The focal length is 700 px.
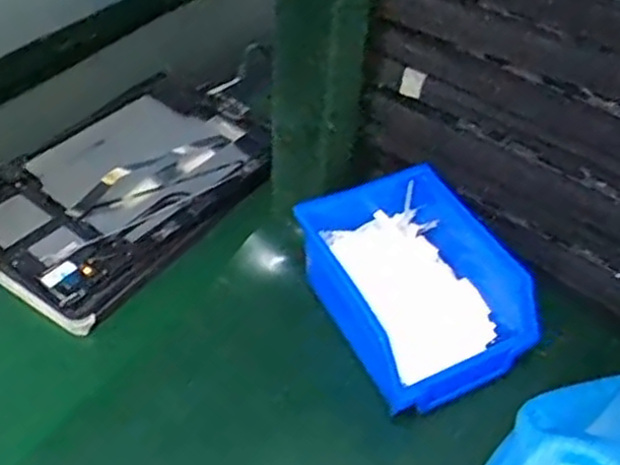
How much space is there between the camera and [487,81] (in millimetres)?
432

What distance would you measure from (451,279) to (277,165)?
5.99 inches

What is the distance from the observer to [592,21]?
0.374 meters

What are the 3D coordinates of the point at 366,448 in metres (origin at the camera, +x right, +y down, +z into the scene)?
(0.036, 0.135, 0.436)

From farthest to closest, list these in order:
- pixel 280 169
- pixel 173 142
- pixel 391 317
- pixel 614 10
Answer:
1. pixel 173 142
2. pixel 280 169
3. pixel 391 317
4. pixel 614 10

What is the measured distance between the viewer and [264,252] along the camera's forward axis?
52.3 centimetres

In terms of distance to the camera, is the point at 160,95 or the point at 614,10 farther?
the point at 160,95

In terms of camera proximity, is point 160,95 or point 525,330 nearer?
point 525,330

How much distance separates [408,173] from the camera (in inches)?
19.07

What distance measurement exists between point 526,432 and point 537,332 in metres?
0.082

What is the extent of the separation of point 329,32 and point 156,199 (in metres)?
0.183

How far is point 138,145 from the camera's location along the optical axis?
0.572 meters

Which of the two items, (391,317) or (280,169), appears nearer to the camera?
(391,317)

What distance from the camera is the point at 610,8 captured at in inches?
14.30

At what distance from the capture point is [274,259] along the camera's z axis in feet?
1.662

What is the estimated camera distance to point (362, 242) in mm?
473

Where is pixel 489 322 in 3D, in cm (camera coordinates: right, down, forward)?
(11.8, 5.9, 45.3)

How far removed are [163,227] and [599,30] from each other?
31.5 cm

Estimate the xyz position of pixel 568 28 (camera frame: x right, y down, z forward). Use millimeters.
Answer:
(145, -114, 386)

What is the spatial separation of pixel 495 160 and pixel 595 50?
10.5cm

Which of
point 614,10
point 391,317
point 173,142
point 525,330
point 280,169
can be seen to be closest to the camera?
point 614,10

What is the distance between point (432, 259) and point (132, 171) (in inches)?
9.81

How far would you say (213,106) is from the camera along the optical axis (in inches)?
24.27
